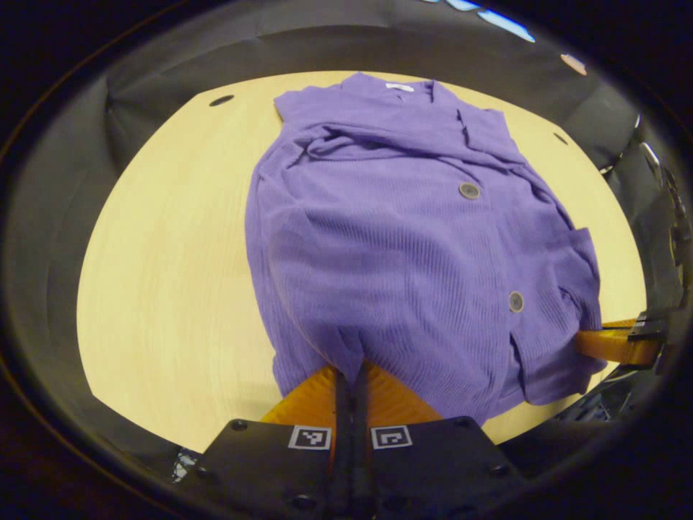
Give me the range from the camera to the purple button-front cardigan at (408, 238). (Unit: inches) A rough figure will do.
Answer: I'd estimate 7 inches.
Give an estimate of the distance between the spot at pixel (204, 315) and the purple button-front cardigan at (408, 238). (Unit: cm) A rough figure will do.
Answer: Looks like 19 centimeters.
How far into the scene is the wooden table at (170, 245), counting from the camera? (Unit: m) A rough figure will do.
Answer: About 0.20 meters from the camera.
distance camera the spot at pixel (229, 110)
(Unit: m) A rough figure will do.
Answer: 0.31 meters.
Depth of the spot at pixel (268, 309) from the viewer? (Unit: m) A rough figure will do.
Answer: That's 0.17 meters.
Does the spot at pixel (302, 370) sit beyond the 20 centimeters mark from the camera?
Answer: no
